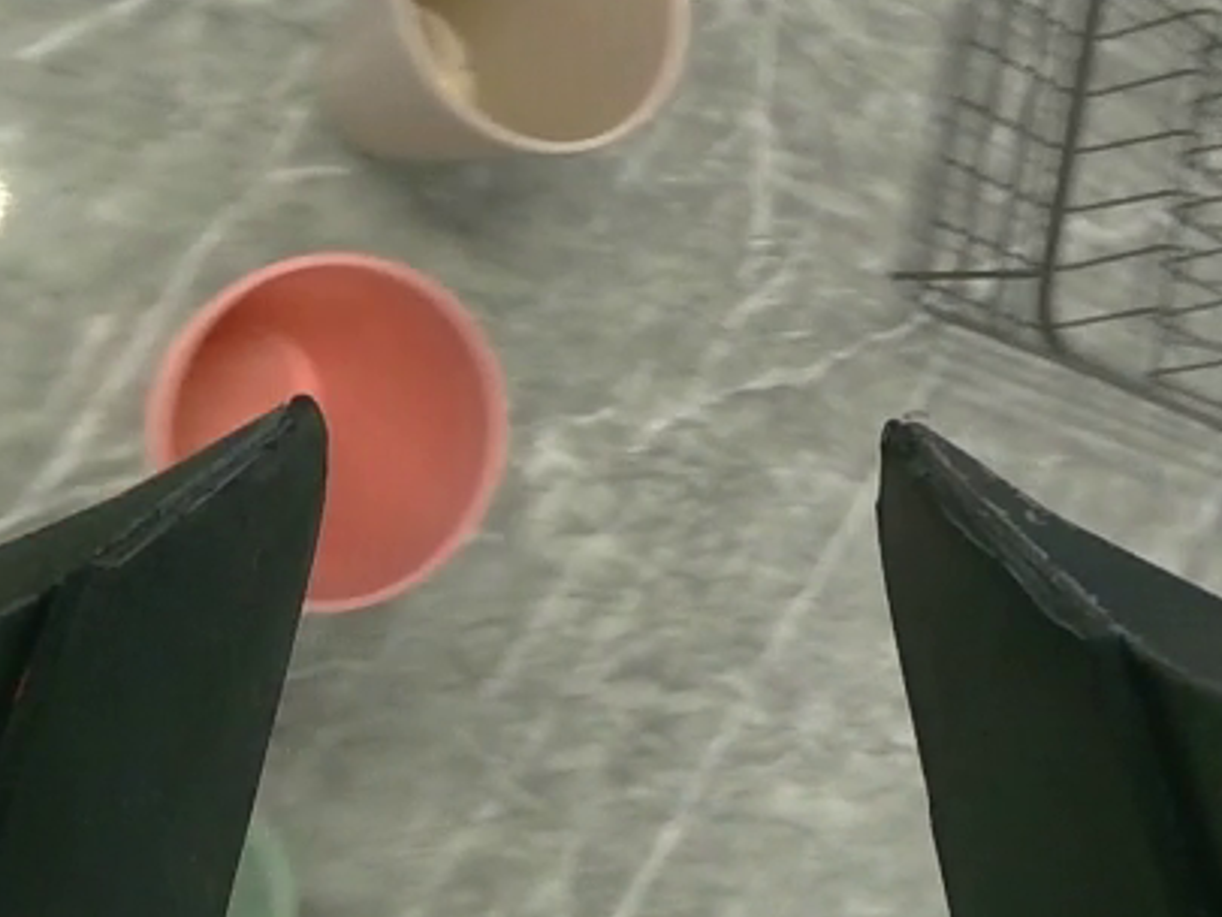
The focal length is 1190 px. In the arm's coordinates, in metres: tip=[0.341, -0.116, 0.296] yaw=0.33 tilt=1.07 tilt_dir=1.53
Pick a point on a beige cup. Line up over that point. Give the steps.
Beige cup: at (532, 19)
Spot straight below the gripper: (167, 404)
Offset right in the image ≈ 0.097 m
Offset up in the image ≈ 0.128 m
Image right, in the arm's axes = (cos(yaw), sin(yaw)) = (cos(0.33), sin(0.33)) = (0.946, 0.324)
Image up, in the arm's axes = (-sin(yaw), cos(yaw)) = (-0.324, 0.946)
Move = offset right × image right + offset up × image up = 0.097 × (0.946, 0.324) + 0.128 × (-0.324, 0.946) = (0.050, 0.153) m
New position = tip + move = (0.341, -0.116) + (0.050, 0.153) = (0.391, 0.037) m
Length of the move = √(0.050² + 0.153²) = 0.161 m
Lined up before moving (within 0.02 m)? 0.161 ≥ 0.02, so no
